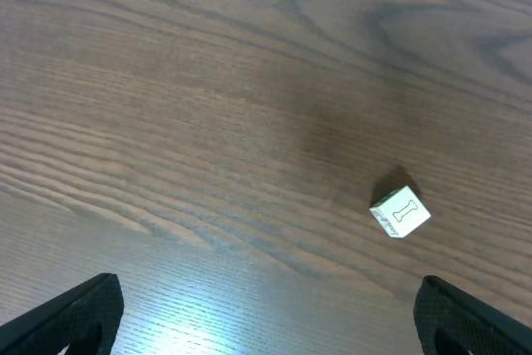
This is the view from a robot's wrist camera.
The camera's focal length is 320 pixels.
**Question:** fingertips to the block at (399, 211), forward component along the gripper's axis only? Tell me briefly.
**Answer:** About 14.5 centimetres along the axis.

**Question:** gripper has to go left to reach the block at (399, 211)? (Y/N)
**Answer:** N

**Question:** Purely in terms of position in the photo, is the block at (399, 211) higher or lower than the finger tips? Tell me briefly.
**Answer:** In the photo, the block at (399, 211) appears higher than the finger tips.

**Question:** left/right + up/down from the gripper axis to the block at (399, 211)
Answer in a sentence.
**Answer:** It's 10.6 centimetres to the right and 6.3 centimetres down.

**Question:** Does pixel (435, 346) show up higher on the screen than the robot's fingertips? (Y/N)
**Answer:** N.

